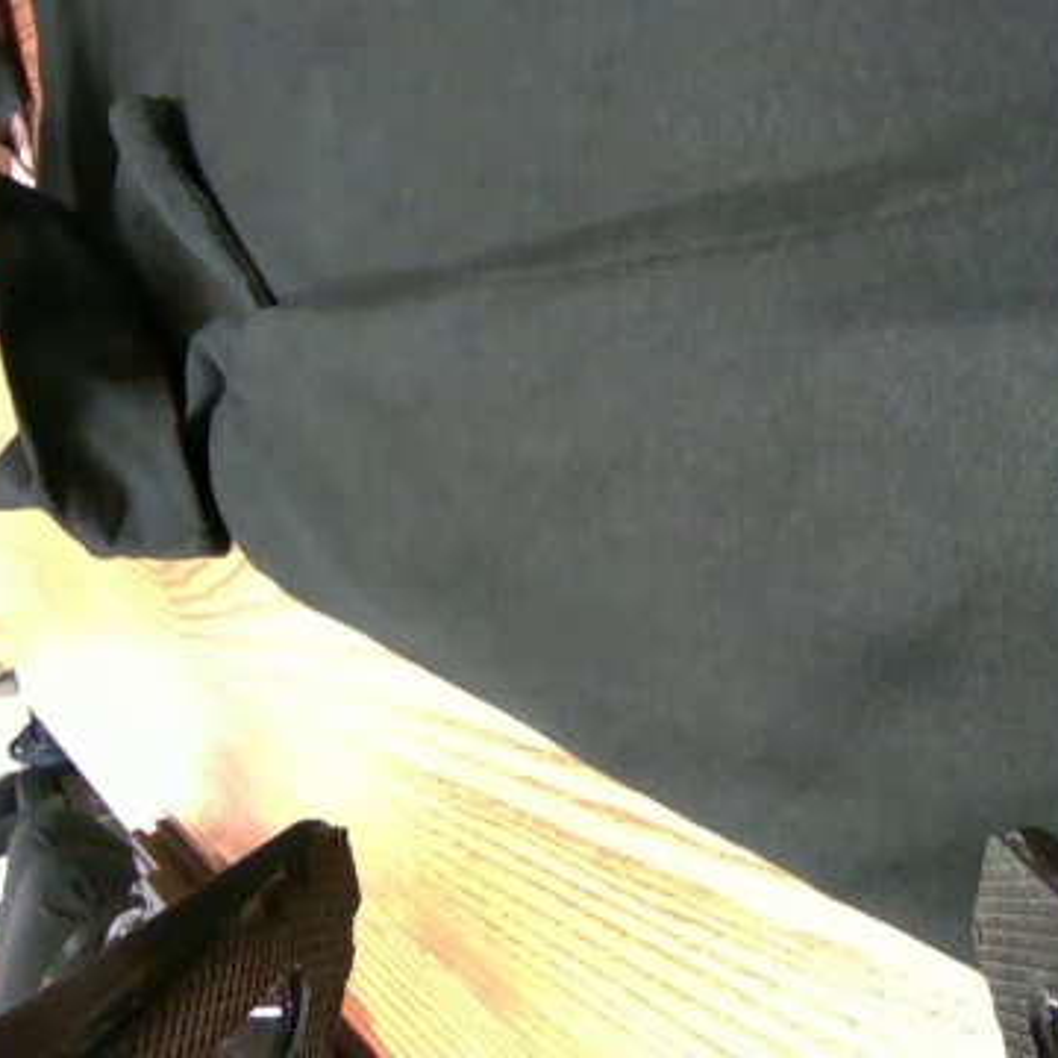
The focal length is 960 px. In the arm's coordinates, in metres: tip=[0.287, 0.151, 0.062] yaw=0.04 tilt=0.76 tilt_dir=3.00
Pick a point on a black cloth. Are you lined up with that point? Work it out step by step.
Black cloth: at (918, 395)
Where the gripper would land if it went straight down: (999, 645)
Error right in the picture ~ -0.017 m
Error up in the picture ~ 0.037 m
Picture right, in the arm's axes = (cos(yaw), sin(yaw)) = (cos(0.04), sin(0.04)) = (0.999, 0.040)
Picture up, in the arm's axes = (-sin(yaw), cos(yaw)) = (-0.040, 0.999)
Move = error right * picture right + error up * picture up = -0.017 * (0.999, 0.040) + 0.037 * (-0.040, 0.999) = (-0.018, 0.036) m
Goal = tip + move = (0.287, 0.151) + (-0.018, 0.036) = (0.269, 0.187) m
Distance to move = sqrt((-0.018)**2 + 0.036**2) = 0.040 m
Lined up (within 0.02 m)? 0.040 >= 0.02, so no
